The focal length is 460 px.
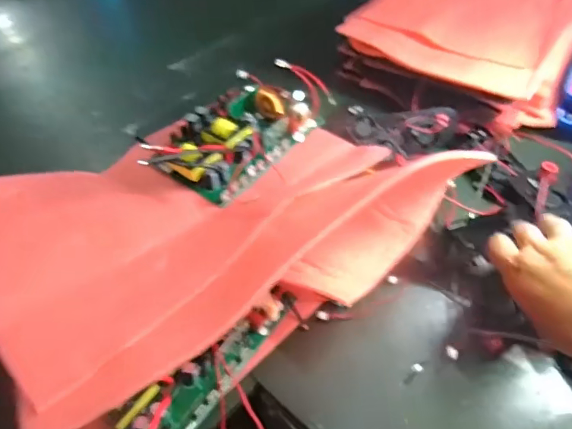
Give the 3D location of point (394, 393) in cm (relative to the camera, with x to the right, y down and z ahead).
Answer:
(10.5, 17.4, 44.8)

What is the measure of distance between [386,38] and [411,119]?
13.5 centimetres

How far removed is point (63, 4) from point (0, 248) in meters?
1.315

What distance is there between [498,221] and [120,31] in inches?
58.53

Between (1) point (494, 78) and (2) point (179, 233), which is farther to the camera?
(1) point (494, 78)

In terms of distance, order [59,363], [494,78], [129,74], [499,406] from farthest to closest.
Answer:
[129,74]
[494,78]
[499,406]
[59,363]

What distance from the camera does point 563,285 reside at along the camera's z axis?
1.123 feet

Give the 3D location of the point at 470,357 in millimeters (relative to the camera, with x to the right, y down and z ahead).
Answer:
(184, 143, 463)

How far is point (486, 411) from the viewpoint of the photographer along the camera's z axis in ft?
1.450

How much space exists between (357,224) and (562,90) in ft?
1.335

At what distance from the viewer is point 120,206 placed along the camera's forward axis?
1.721ft

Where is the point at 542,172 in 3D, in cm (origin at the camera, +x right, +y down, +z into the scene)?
(31.7, -5.2, 57.6)

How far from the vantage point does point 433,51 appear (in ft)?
2.206

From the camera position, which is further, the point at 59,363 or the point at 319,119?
the point at 319,119

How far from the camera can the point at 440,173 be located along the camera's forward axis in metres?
0.494

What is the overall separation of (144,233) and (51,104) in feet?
4.520

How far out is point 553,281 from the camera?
0.352m

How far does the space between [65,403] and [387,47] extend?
0.616m

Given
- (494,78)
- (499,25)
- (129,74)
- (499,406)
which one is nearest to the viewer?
(499,406)

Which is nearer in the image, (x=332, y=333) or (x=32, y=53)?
(x=332, y=333)

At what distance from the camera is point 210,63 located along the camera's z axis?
107.5cm

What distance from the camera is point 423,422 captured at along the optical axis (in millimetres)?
437

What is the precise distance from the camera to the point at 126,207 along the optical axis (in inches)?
20.75
